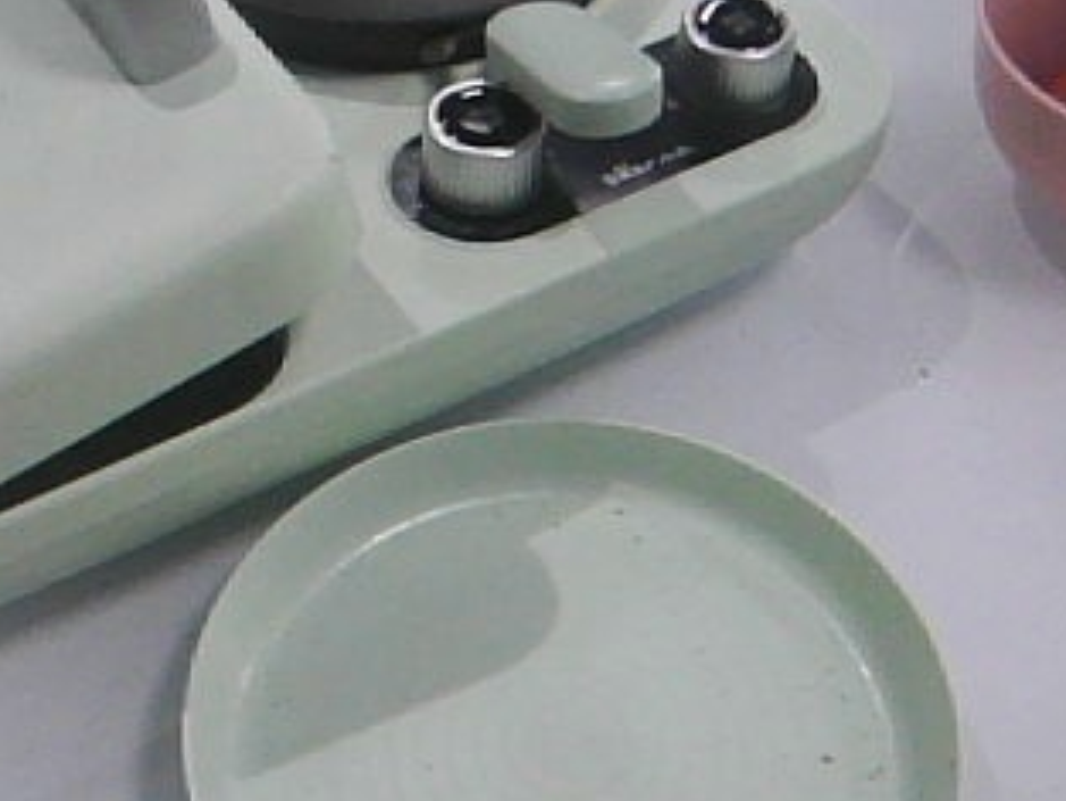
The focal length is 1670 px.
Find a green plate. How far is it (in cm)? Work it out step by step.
Position in the image: (522, 639)
Edge pixels: (216, 605), (955, 783)
Size in pixels = sqrt((955 - 216)^2 + (783 - 605)^2) = 760 px
Actual size: about 18.4 cm
Depth = focal length * actual size / size in pixels = 1670 * 18.4 / 760 = 40.4 cm
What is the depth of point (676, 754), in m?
0.411
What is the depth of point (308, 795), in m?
0.400
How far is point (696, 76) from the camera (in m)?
0.469
